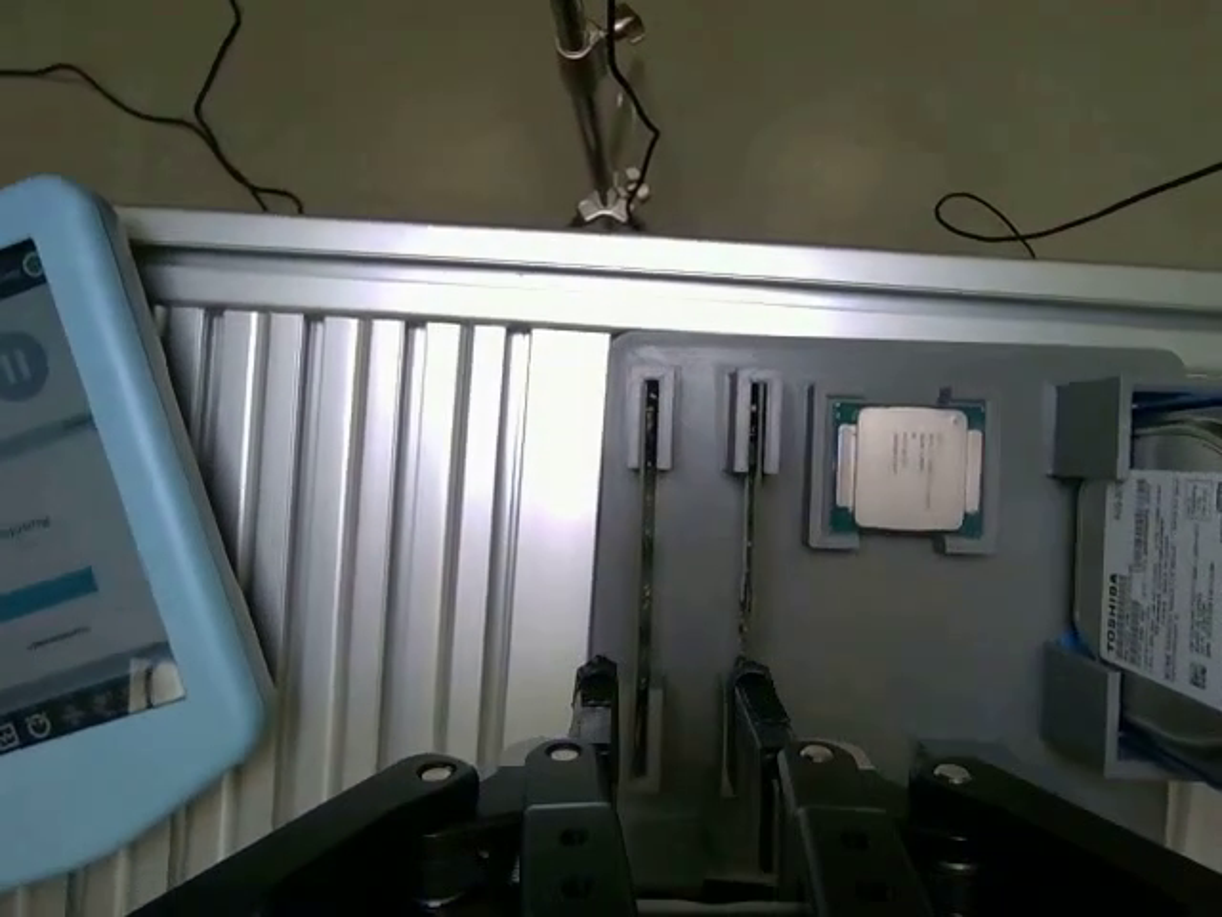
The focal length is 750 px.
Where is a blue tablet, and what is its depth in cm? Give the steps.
Location: (134, 673)
Endpoints: (134, 270), (134, 835)
Size in pixels = 835 - 270 = 565 px
Physical size ≈ 19.6 cm
Distance from the camera = focal length · physical size / size in pixels = 750 · 19.6 / 565 = 26.0 cm
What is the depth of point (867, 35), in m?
1.155
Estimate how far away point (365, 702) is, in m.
0.286
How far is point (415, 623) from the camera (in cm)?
28.6
